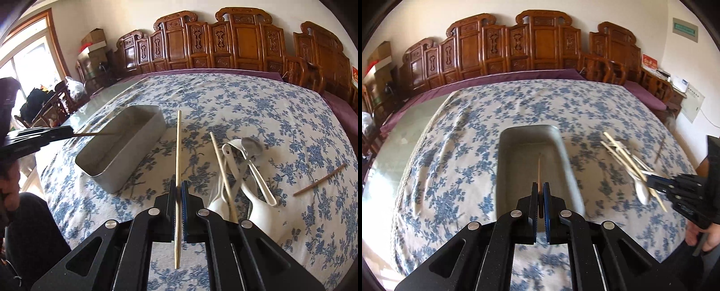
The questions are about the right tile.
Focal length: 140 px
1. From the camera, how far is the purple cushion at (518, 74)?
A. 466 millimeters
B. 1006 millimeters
B.
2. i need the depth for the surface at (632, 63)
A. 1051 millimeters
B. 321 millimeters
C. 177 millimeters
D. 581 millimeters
A.
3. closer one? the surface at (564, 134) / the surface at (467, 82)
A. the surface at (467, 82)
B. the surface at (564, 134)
B.
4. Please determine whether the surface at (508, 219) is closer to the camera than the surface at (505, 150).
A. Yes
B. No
A.
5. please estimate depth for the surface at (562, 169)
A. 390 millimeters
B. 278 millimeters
B.
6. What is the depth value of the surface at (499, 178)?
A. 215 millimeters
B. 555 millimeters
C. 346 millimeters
A.
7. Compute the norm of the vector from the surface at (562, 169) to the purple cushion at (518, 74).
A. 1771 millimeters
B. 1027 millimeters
B.
